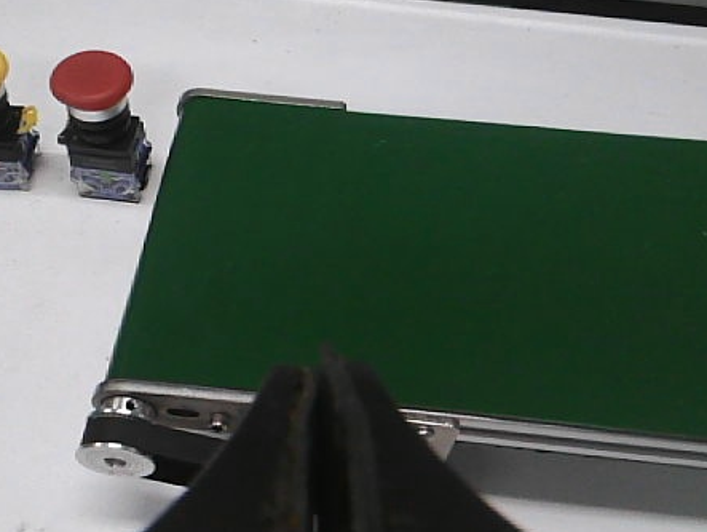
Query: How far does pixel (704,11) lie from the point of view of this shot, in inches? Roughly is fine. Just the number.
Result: 21
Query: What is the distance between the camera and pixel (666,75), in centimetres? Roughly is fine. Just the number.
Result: 51
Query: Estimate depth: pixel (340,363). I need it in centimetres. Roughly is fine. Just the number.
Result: 11
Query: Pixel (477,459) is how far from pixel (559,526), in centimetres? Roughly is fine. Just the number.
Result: 4
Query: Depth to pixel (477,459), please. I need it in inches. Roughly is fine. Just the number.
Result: 14
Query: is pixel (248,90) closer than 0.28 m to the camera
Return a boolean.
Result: false
